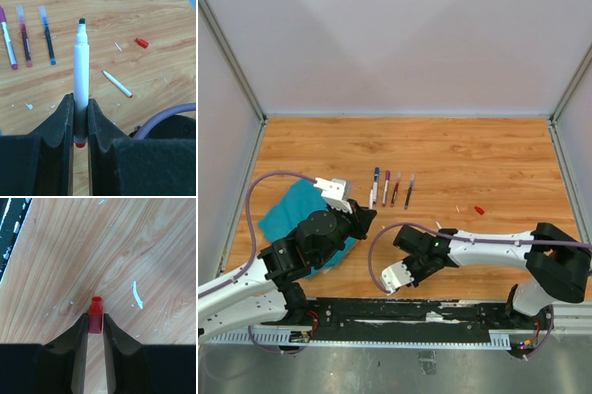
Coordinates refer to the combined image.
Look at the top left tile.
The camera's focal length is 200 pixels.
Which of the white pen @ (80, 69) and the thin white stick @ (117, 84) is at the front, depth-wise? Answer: The white pen is closest.
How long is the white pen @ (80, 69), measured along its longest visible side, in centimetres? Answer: Around 8.0 cm long.
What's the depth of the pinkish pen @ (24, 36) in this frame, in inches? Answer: Looks like 15.7 in.
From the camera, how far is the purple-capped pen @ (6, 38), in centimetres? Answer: About 38.2 cm from the camera.
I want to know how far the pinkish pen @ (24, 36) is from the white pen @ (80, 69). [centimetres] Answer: Close to 30.9 cm.
